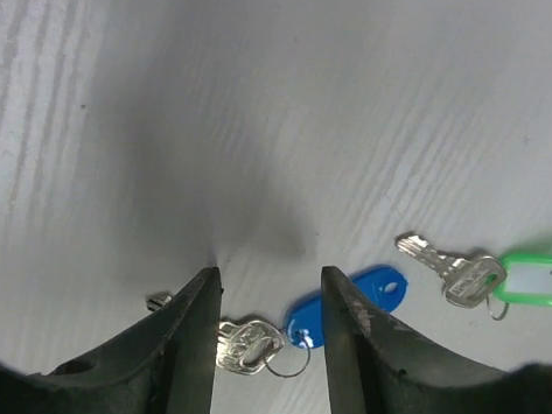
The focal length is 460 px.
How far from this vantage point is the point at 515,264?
0.181m

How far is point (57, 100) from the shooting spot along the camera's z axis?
0.117m

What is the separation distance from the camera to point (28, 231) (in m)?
0.128

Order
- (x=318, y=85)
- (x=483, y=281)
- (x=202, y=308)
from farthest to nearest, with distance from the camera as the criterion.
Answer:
(x=483, y=281)
(x=318, y=85)
(x=202, y=308)

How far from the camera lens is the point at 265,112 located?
132 mm

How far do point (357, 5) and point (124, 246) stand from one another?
97 millimetres

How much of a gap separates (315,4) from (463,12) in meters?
0.047

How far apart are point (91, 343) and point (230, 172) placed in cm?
7.4

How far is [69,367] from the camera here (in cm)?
7.2

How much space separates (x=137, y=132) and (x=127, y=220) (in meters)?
0.027

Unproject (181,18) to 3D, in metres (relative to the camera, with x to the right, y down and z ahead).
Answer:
(-0.024, -0.048, 0.116)

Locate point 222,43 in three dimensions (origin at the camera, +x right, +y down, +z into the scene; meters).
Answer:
(-0.014, -0.043, 0.122)

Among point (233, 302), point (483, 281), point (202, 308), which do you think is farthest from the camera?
point (483, 281)

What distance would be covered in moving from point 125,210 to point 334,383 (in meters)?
0.076

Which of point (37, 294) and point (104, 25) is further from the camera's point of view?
point (37, 294)

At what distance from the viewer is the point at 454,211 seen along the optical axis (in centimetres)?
16.5

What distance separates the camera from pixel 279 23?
123 millimetres

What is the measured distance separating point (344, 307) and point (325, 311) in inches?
1.41

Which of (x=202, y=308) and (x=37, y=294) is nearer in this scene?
(x=202, y=308)

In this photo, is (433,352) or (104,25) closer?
(433,352)

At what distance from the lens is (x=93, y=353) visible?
79 mm

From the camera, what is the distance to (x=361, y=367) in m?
0.077

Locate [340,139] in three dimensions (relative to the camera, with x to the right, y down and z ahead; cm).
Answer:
(2.0, -2.1, 14.2)
